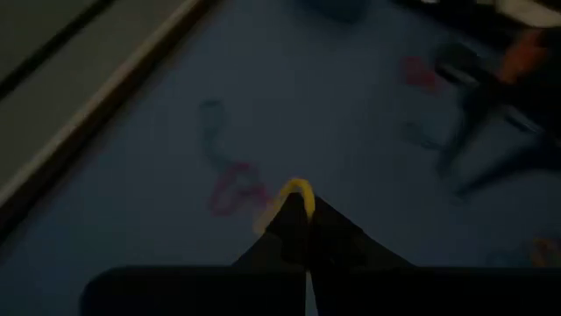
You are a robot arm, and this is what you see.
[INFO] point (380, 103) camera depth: 444 millimeters.
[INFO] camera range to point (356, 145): 411 millimeters.
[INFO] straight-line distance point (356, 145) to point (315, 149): 62 millimeters.
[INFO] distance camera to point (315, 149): 400 millimeters.
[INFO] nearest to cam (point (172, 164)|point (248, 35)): Point (172, 164).
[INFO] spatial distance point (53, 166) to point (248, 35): 328 millimeters.
